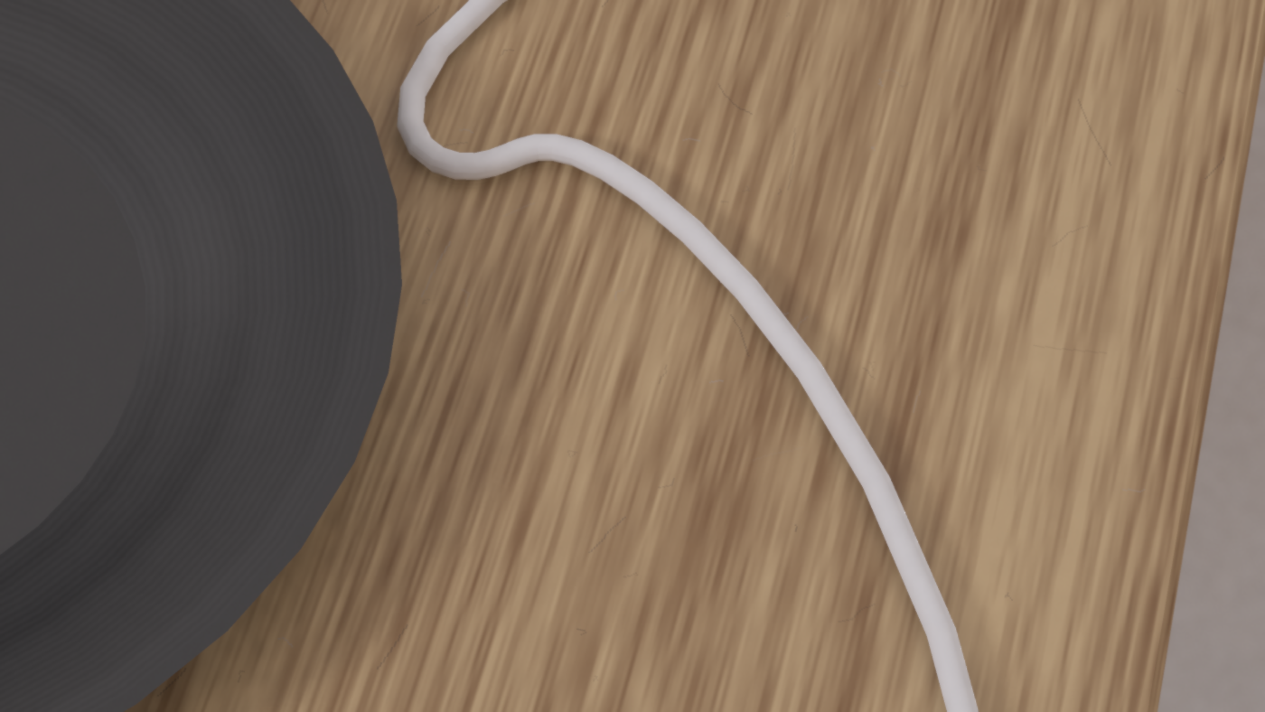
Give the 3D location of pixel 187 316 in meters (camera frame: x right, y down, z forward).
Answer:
(-0.091, -0.008, 0.628)

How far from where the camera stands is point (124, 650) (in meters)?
0.569

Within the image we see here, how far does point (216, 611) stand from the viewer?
57.1cm

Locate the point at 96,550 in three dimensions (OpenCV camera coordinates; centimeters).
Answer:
(-10.3, 3.8, 59.2)

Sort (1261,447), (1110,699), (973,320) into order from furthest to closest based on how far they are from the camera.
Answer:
(1261,447) → (973,320) → (1110,699)

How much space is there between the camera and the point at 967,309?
64.1 centimetres

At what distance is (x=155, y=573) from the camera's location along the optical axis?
58.3cm

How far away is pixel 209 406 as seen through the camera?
2.006 ft

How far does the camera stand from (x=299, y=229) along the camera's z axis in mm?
632

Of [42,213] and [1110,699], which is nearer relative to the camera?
[1110,699]

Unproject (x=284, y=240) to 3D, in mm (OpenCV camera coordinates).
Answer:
(-72, -24, 632)

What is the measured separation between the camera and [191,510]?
23.36 inches

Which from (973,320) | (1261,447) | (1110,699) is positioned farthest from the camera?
(1261,447)

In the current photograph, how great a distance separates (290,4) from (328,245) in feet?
0.210

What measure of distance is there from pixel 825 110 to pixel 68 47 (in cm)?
16.6

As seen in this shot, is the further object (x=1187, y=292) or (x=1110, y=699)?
(x=1187, y=292)

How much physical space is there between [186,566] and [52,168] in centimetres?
11.5

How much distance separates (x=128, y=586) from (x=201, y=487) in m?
0.026

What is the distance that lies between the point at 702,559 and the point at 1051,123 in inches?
5.43

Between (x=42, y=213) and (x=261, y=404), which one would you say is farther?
(x=42, y=213)

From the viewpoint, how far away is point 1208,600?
1378 millimetres

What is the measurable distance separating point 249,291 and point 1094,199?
182 millimetres

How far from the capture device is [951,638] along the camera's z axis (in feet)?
1.927
